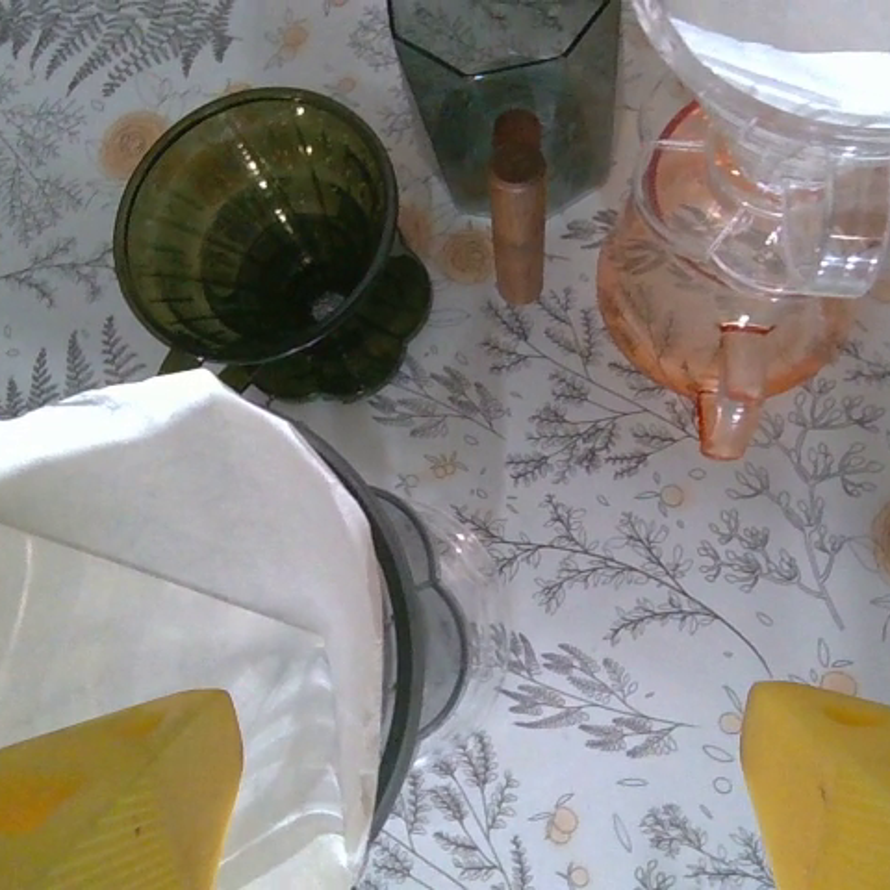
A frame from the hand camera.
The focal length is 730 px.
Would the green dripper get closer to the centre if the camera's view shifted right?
no
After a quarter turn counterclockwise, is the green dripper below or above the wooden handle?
below
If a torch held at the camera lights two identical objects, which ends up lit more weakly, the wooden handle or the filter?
the wooden handle
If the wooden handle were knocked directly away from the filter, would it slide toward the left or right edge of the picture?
right
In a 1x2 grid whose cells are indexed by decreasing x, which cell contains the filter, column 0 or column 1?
column 1
